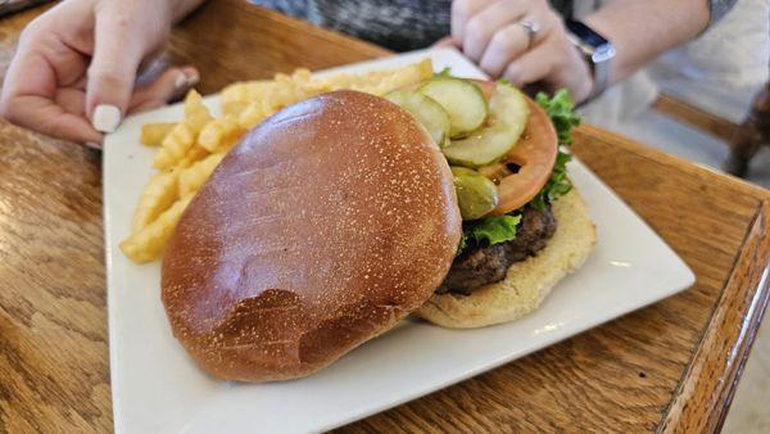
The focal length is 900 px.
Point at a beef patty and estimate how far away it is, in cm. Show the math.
Location: (499, 254)
Edge pixels: (436, 292), (555, 218)
Span in pixels = sqrt((555 - 436)**2 + (292 - 218)**2) = 140 px
True span ~ 5.6 cm
Depth = focal length * true span / span in pixels = 900 * 5.6 / 140 = 36.0 cm
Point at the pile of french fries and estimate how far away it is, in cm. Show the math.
Location: (221, 135)
Edge pixels: (121, 243), (429, 60)
Span in pixels = sqrt((429 - 121)**2 + (243 - 60)**2) = 358 px
True span ~ 16.3 cm
Depth = focal length * true span / span in pixels = 900 * 16.3 / 358 = 41.0 cm
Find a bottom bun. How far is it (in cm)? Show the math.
Location: (521, 275)
Edge pixels: (443, 326), (593, 224)
Span in pixels = sqrt((593 - 443)**2 + (326 - 224)**2) = 181 px
True span ~ 7.5 cm
Depth = focal length * true span / span in pixels = 900 * 7.5 / 181 = 37.3 cm
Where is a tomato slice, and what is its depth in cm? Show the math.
Location: (525, 158)
Edge pixels: (516, 208), (533, 102)
Span in pixels = sqrt((533 - 516)**2 + (208 - 102)**2) = 107 px
True span ~ 4.5 cm
Depth = focal length * true span / span in pixels = 900 * 4.5 / 107 = 37.9 cm
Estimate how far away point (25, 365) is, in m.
0.36
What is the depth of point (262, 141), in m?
0.36
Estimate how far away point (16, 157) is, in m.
0.45
